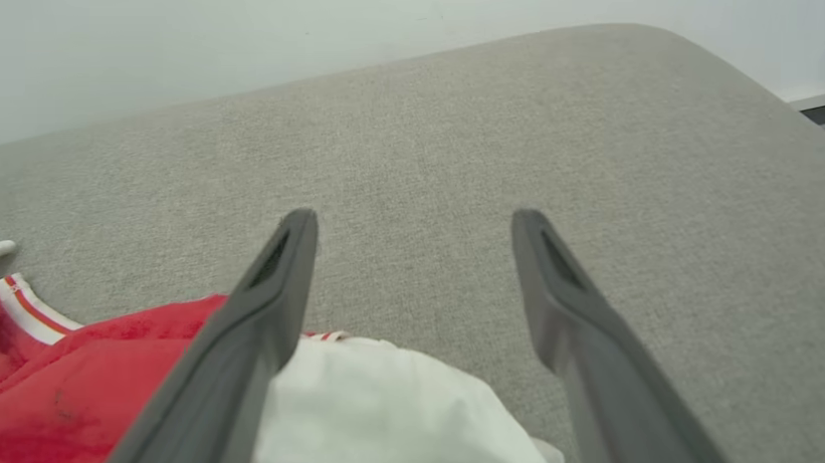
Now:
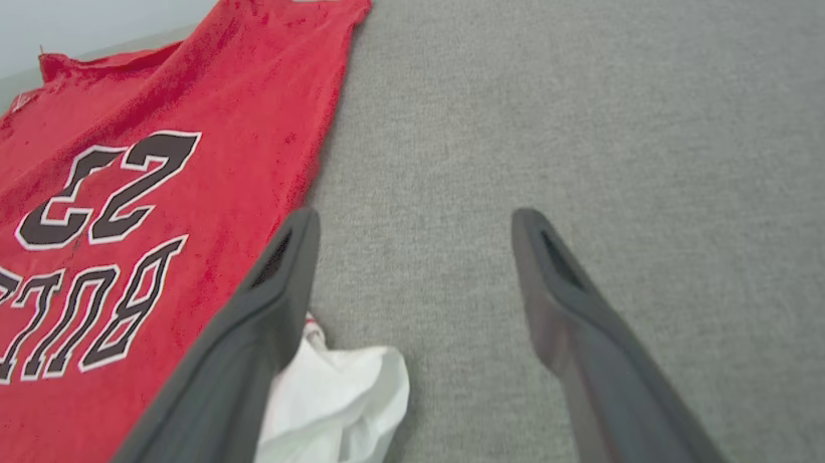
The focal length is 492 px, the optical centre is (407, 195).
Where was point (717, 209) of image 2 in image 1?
hidden
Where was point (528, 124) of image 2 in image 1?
[396, 218]
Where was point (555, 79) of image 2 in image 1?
[420, 177]
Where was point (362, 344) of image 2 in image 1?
hidden
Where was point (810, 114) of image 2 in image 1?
[632, 199]
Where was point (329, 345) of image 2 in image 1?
out of view
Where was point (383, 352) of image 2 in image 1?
hidden
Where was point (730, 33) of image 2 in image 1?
[565, 132]
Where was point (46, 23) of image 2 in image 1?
out of view
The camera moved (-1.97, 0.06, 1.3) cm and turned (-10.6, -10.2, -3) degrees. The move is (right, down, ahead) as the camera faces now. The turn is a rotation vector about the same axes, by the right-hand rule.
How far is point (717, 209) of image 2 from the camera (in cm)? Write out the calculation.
Match in image 1: hidden, so can't triangulate
Estimated depth ≈ 20.4 cm
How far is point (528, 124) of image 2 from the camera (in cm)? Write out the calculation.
Match in image 1: (396, 218)
Lens distortion: small
Corrected for the turn = (396, 218) rotated by (10.6, 10.2, 3) degrees = (486, 128)
Shift in x = 486 − 528 = -42 px
Pixels from centre = 486 − 407 = 79 px
Depth = (focal length × move right − pixels from centre × move ahead) / shift = (492 × (-1.97) − 79 × 1.3) / (-42) = (-969.24 − 102.7) / (-42) = -1071.94 / (-42) = 25.5 cm
